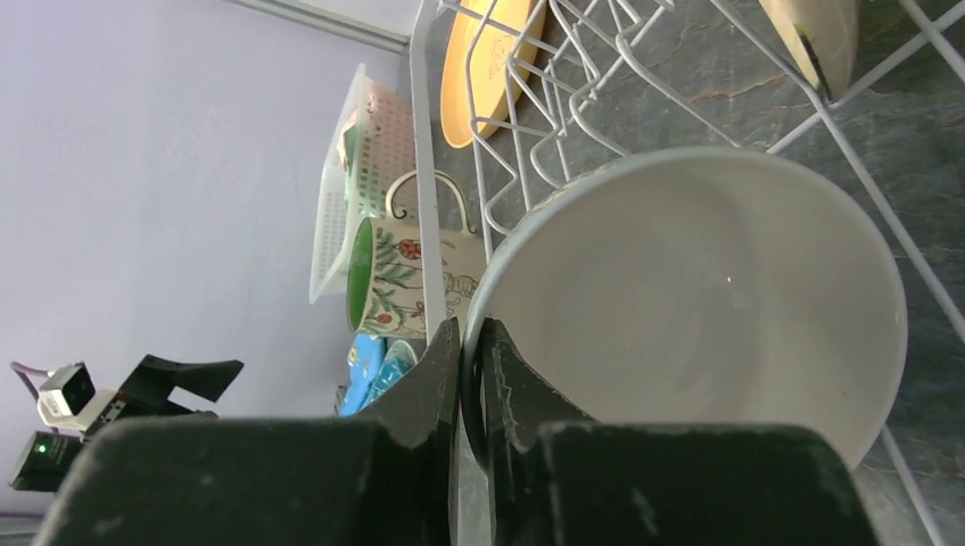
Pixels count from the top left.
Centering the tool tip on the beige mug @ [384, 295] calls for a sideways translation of 7.5 cm to the left.
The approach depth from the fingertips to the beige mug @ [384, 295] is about 15.4 cm.
